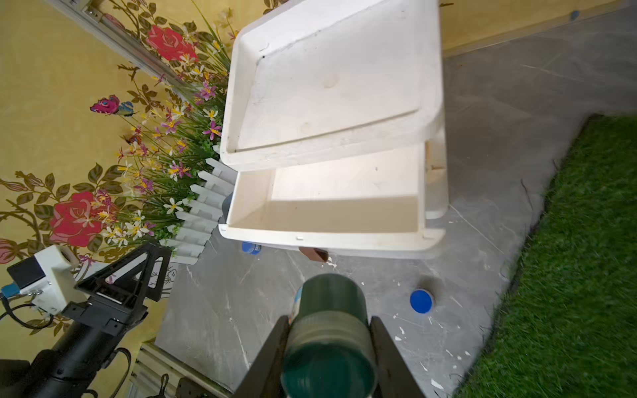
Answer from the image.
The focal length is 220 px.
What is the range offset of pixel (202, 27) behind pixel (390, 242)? 0.360 metres
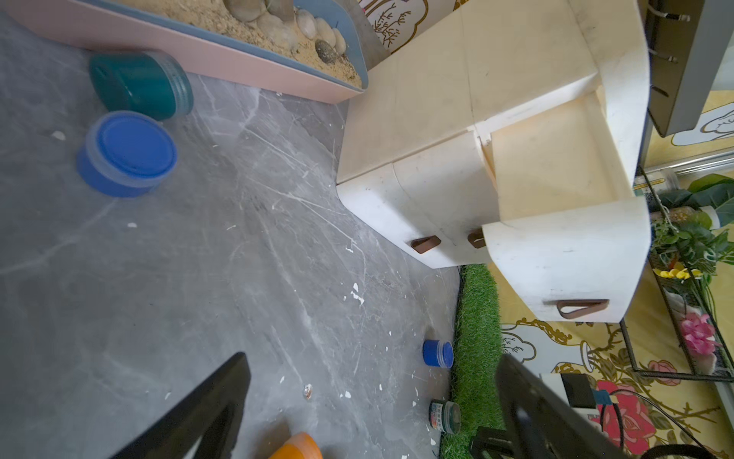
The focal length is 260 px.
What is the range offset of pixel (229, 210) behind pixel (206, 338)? 0.028 metres
